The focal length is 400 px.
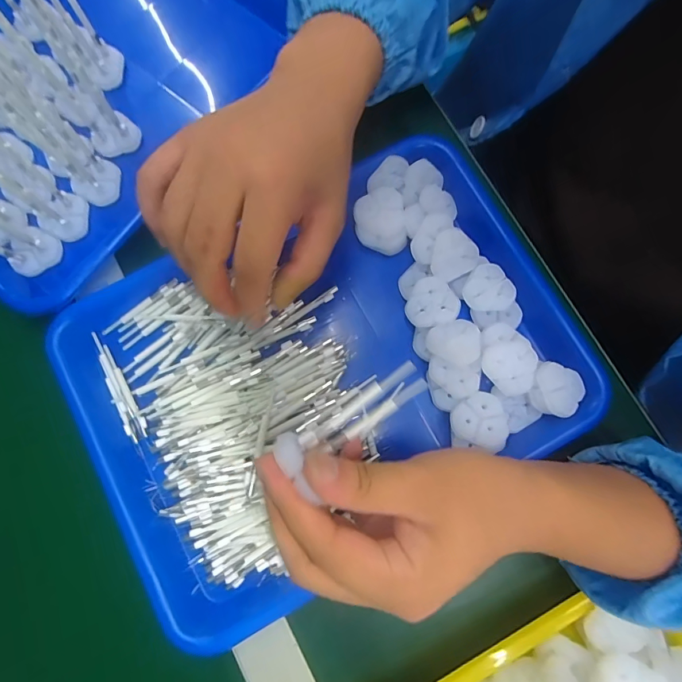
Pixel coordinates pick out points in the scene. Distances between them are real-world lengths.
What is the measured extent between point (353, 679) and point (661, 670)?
0.19m

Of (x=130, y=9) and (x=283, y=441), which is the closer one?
(x=283, y=441)

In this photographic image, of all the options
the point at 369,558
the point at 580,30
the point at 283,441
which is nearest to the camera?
the point at 369,558

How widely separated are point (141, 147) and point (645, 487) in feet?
1.42

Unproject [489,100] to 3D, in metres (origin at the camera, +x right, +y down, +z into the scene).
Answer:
(0.135, -0.218, 0.366)

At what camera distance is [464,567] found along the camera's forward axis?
0.592ft

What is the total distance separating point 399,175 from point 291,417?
0.654 ft

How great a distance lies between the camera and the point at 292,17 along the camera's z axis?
277 millimetres

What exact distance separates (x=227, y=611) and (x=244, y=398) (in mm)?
137

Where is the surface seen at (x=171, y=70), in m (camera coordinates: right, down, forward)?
(-0.149, -0.237, 0.354)

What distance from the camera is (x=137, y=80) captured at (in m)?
0.35

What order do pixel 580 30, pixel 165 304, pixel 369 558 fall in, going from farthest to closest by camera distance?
pixel 165 304 → pixel 580 30 → pixel 369 558

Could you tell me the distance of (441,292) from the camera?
29.2 centimetres

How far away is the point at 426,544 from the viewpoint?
0.585 ft

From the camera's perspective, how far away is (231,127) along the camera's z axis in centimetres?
21.5

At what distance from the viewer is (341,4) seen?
0.25 m

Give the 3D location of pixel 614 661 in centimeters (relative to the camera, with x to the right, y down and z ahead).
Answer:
(16.6, 19.4, 24.4)

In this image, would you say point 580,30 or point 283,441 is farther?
point 580,30

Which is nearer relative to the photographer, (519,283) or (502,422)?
(502,422)

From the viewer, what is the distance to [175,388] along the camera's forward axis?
29.5 cm

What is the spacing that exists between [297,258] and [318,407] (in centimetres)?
10.6

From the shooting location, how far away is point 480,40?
0.34 meters

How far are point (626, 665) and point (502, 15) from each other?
44.1 cm
